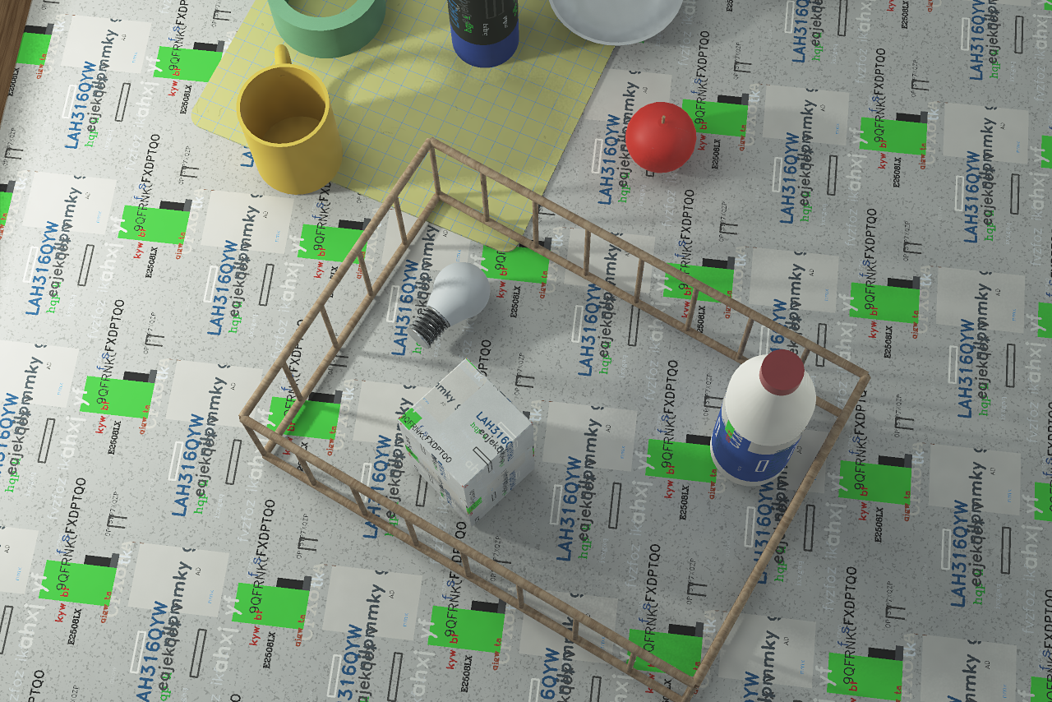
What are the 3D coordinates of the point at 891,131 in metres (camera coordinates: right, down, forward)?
(0.318, -0.191, 1.423)

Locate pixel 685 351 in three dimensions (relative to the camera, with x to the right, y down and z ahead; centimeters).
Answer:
(13.2, 0.0, 135.9)

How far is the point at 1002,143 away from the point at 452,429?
56.7 centimetres

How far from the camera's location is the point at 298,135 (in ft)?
4.67

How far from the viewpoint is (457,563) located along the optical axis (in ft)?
4.25

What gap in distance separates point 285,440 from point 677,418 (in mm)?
326

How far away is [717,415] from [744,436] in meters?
0.14

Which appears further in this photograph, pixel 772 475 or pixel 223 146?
pixel 223 146

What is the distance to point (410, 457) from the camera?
4.256 ft

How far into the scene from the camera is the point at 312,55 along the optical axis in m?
1.45

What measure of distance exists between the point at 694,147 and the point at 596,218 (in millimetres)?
102

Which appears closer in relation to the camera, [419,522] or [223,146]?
[419,522]

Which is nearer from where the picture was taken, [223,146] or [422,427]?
[422,427]

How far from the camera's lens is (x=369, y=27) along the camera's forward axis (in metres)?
1.44

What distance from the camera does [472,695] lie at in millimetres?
1269

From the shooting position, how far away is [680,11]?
146.5 cm

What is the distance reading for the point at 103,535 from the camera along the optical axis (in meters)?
1.31

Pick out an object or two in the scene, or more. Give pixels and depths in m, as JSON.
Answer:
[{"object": "bulb", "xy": [450, 302], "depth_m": 1.331}, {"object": "mug", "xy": [288, 117], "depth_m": 1.428}]
